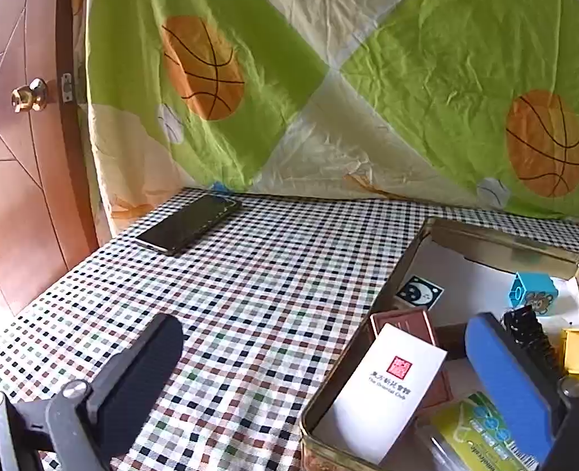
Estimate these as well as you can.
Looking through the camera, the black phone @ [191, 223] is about 0.447 m away.
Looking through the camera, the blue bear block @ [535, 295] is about 0.247 m away.
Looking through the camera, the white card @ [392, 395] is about 0.156 m away.
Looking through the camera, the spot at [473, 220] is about 0.441 m away.
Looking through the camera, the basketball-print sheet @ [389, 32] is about 0.360 m away.
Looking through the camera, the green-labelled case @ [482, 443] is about 0.139 m away.
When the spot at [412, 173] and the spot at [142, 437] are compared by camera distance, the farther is the spot at [412, 173].
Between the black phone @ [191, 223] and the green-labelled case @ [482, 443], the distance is 0.408 m.
